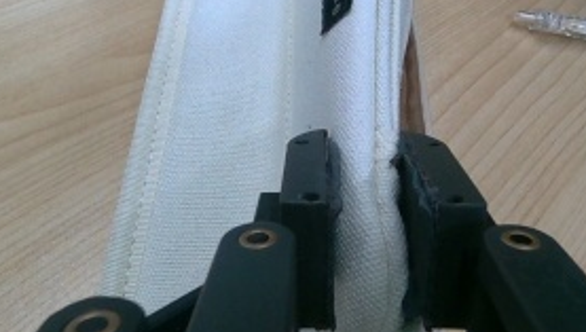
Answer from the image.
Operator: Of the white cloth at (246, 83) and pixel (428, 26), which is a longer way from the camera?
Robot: I think pixel (428, 26).
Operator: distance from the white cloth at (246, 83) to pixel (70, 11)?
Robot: Approximately 3.4 inches.
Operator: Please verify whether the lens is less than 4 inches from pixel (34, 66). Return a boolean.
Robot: False
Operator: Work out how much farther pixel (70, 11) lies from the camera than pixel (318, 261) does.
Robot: Something like 5.1 inches.
